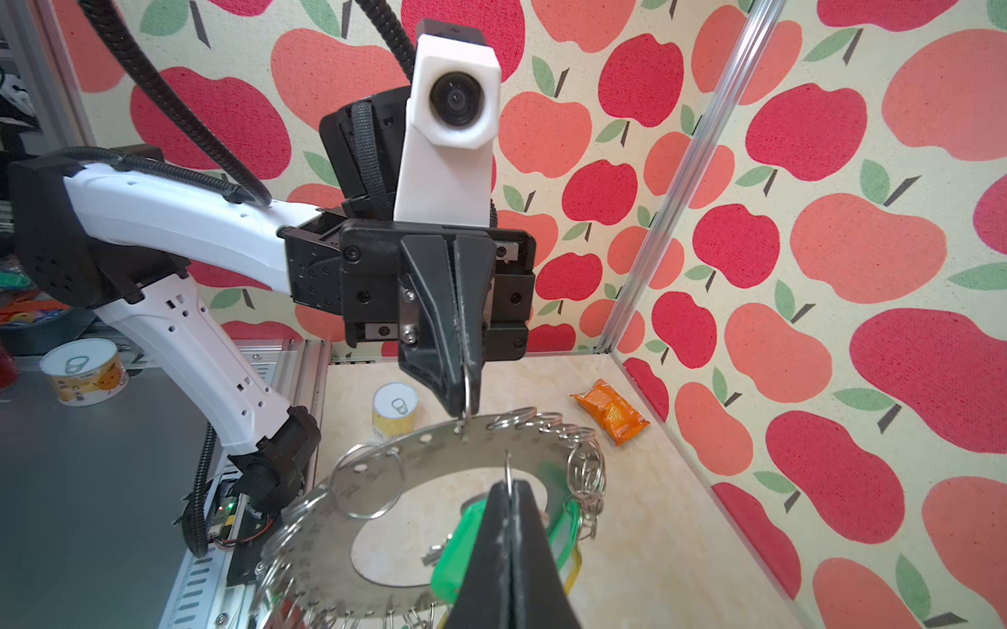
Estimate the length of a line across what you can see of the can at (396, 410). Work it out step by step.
Real size: about 6.9 cm
Edges: (372, 410), (414, 410)
Apparent size = 414 - 372 = 42 px
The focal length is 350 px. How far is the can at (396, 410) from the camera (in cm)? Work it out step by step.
Distance from the camera = focal length * real size / apparent size = 350 * 6.9 / 42 = 57.5 cm
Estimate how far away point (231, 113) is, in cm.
51.3
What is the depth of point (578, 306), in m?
0.939
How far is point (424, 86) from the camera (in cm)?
13.8
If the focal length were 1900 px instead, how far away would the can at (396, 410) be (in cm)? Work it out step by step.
Distance from the camera = focal length * real size / apparent size = 1900 * 6.9 / 42 = 312.1 cm
